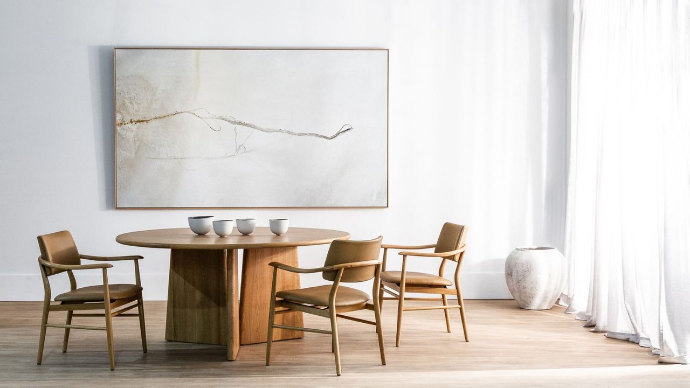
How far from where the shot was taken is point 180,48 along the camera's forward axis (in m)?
4.94

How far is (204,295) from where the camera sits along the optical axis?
3.46 meters

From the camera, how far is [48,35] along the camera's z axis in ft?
16.3

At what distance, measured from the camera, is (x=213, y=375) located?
2.99m

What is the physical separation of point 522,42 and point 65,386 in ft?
15.4

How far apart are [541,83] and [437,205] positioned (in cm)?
157

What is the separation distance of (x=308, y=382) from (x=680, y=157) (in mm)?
2641

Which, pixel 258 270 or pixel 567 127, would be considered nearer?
pixel 258 270

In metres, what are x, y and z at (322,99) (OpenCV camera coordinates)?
(-0.22, -0.90, 5.00)

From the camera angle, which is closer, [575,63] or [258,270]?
[258,270]

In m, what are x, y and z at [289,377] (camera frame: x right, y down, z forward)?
(-0.31, 1.05, 2.96)

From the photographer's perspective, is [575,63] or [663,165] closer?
[663,165]

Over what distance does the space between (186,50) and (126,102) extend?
75 cm

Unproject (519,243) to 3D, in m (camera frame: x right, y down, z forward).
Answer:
(1.72, 0.49, 5.12)

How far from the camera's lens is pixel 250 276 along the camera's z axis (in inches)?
137

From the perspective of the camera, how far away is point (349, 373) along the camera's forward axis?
3035 mm

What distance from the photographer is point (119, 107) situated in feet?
16.2

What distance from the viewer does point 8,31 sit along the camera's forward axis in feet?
16.3

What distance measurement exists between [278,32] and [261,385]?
3394 mm

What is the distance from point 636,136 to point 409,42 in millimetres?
2258

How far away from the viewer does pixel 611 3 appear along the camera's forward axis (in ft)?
13.3
